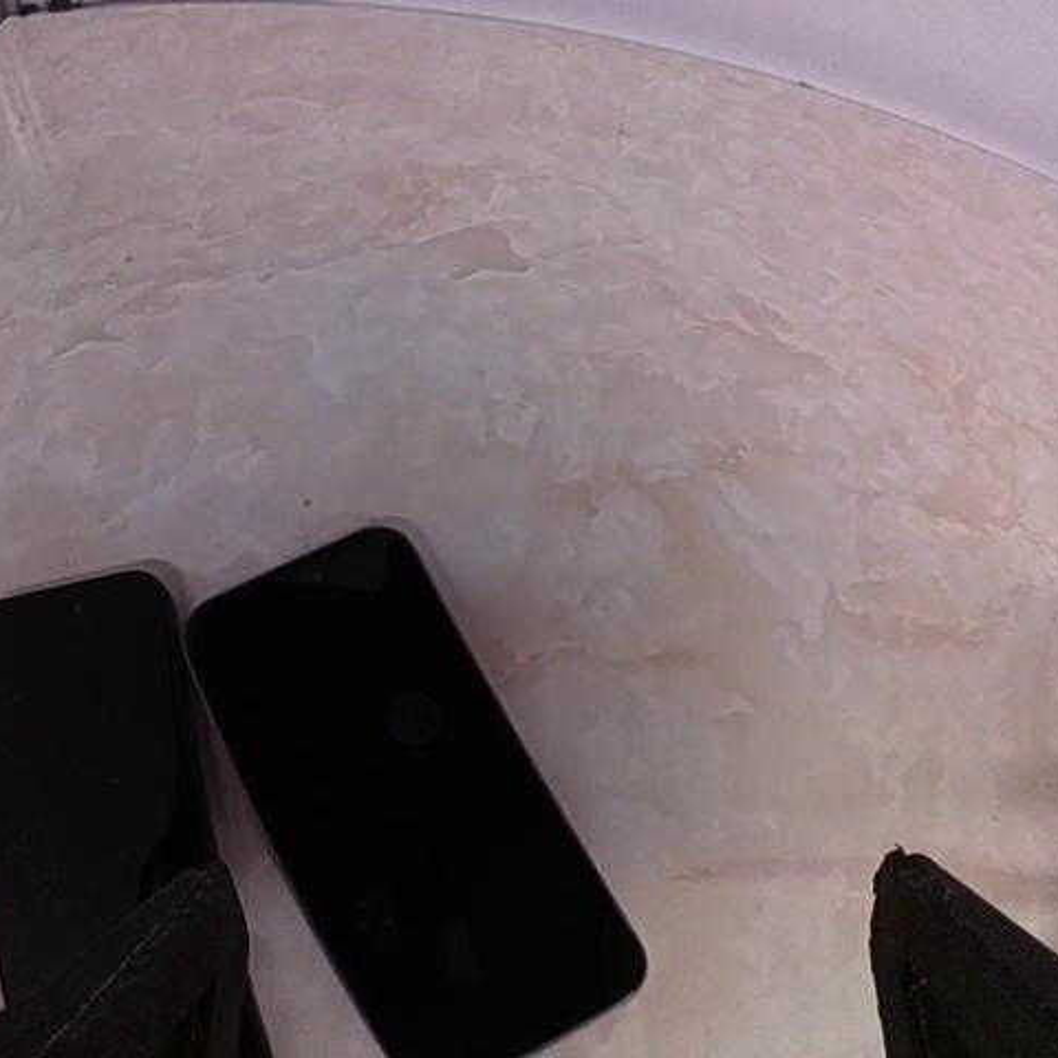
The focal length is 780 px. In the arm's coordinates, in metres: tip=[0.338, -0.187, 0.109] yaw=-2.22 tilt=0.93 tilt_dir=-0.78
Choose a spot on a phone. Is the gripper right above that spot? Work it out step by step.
Phone: at (457, 902)
Where the gripper would land: (487, 905)
Error right in the picture ≈ -0.008 m
Error up in the picture ≈ 0.000 m
Picture right, in the arm's axes = (cos(yaw), sin(yaw)) = (cos(-2.22), sin(-2.22)) = (-0.605, -0.797)
Picture up, in the arm's axes = (-sin(yaw), cos(yaw)) = (0.797, -0.605)
Move = error right × picture right + error up × picture up = -0.008 × (-0.605, -0.797) + 0.000 × (0.797, -0.605) = (0.005, 0.006) m
New position = tip + move = (0.338, -0.187) + (0.005, 0.006) = (0.343, -0.181) m
Distance to move = √(0.005² + 0.006²) = 0.008 m
Lined up (within 0.02 m)? 0.008 < 0.02, so yes
